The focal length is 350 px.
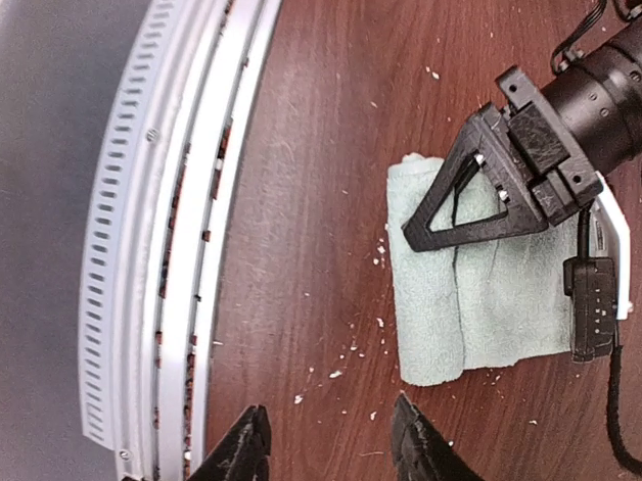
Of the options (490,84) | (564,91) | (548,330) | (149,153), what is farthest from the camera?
(149,153)

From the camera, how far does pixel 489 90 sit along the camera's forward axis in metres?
0.215

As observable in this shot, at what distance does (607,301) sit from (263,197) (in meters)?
0.213

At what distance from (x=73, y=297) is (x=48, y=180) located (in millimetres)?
114

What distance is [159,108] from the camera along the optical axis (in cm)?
23.9

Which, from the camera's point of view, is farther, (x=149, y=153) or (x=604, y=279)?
(x=149, y=153)

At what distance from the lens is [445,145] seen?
0.714 ft

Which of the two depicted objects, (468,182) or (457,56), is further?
(457,56)

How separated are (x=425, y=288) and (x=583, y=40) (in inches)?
10.31

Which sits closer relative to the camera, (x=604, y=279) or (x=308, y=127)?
(x=604, y=279)

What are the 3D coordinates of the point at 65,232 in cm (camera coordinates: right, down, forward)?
(-22.4, -0.7, 24.8)

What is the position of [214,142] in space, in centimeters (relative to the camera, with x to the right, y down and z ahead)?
(-7.7, -7.1, 23.6)

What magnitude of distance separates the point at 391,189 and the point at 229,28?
187mm

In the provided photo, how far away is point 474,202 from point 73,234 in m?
0.311

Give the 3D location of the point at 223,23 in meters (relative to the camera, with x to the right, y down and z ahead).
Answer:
(-0.081, -0.178, 0.240)

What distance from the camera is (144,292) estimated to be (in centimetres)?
23.7

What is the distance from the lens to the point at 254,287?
230 mm

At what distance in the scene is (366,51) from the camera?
0.741 ft

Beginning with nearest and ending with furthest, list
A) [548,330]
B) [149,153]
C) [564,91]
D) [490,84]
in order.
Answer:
[564,91] < [548,330] < [490,84] < [149,153]

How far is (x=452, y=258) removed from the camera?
190mm

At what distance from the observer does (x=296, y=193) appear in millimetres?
228

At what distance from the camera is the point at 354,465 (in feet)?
0.715

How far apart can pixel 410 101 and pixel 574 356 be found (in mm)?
188
